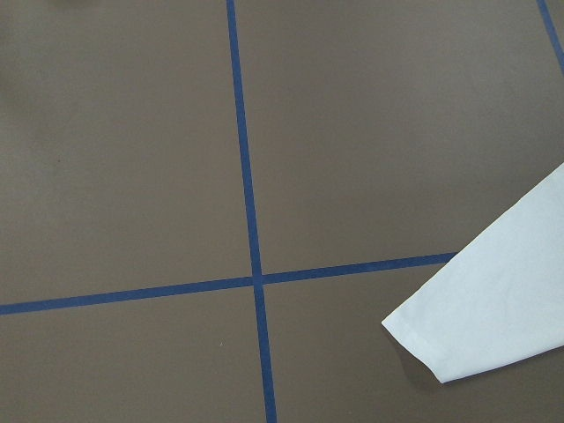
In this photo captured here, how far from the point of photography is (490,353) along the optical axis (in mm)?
408

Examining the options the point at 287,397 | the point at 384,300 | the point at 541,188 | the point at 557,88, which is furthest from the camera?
the point at 557,88

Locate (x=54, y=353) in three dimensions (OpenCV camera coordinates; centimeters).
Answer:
(-22.8, 14.0, 40.8)

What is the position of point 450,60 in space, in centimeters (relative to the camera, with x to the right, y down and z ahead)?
(20.6, -18.8, 50.1)

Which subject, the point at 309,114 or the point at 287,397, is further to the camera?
the point at 309,114

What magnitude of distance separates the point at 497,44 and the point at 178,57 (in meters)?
0.40

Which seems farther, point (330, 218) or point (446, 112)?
point (446, 112)

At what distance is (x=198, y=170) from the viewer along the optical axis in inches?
18.14

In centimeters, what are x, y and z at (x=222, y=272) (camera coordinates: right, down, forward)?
(-6.3, 6.2, 43.0)

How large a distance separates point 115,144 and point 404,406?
415 millimetres

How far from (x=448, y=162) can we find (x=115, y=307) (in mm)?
394

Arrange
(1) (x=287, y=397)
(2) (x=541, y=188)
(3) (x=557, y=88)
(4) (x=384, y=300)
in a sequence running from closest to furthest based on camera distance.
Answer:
(1) (x=287, y=397) → (4) (x=384, y=300) → (2) (x=541, y=188) → (3) (x=557, y=88)

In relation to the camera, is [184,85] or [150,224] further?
[184,85]

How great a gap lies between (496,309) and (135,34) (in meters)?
0.52

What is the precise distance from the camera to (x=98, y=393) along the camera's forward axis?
1.305 feet

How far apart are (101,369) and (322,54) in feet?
1.41

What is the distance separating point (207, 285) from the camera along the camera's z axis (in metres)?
0.43

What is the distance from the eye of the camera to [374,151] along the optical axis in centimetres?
46.9

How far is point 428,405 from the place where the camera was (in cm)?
39.7

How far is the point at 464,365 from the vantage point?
405 mm

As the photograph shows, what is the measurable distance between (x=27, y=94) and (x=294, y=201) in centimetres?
34.3

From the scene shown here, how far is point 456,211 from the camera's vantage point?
0.45 m

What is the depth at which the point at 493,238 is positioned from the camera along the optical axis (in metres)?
0.44
